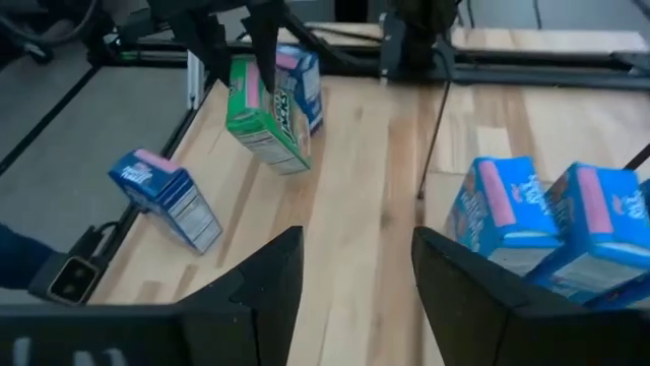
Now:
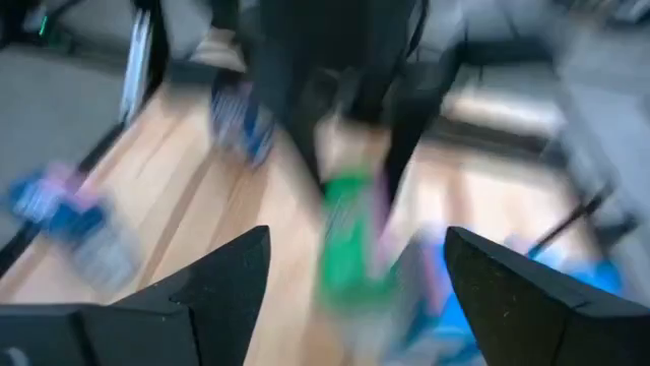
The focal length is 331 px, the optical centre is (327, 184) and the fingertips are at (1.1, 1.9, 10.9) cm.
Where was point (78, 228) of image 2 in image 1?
[168, 196]
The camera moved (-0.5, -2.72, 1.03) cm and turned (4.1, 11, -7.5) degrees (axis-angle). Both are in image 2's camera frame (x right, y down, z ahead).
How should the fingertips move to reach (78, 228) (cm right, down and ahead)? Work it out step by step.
Same point in image 1: (168, 196)
Lens distortion: small
Corrected for the turn = (168, 196) rotated by (-4.1, -11, 7.5) degrees = (78, 195)
Parallax in y = 195 - 228 = -33 px
Pixels from centre = 195 - 184 = 11 px
Depth = (focal length × move down - pixels from centre × move ahead) / parallax = (331 × (-2.72) - 11 × 1.03) / (-33) = (-900.32 - 11.33) / (-33) = -911.65 / (-33) = 27.6 cm
Right of the camera ≈ -21.1 cm
Down from the camera ≈ 3.7 cm
Offset = (right, down, depth) - fingertips = (-21.1, 3.7, 27.6) - (1.1, 1.9, 10.9) = (-22.2, 1.8, 16.7) cm
Between the fingers? no
